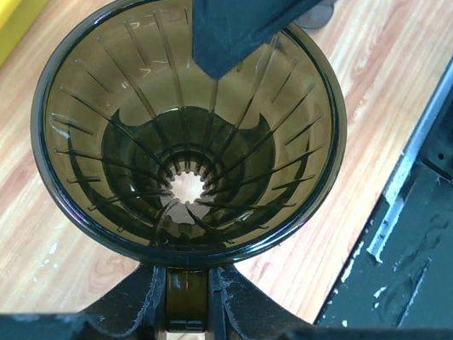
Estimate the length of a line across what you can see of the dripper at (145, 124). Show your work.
Real size ≈ 10.1 cm
Edge pixels: (34, 96), (337, 173)
Size in pixels = √((337 − 34)² + (173 − 96)²) = 313 px
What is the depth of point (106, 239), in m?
0.108
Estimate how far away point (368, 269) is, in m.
0.318
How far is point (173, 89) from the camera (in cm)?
16.4
